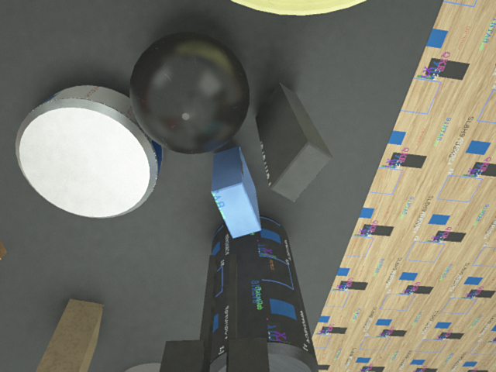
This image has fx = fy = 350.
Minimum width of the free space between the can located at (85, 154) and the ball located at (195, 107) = 0.006 metres
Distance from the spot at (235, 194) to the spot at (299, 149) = 0.068 metres
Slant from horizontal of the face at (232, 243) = 90 degrees
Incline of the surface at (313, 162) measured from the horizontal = 0 degrees
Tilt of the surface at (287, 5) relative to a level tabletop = 45 degrees
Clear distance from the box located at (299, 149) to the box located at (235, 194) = 0.024 metres
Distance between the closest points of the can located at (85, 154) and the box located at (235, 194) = 0.036 metres
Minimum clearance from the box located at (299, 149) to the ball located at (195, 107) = 0.014 metres
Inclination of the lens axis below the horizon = 58 degrees
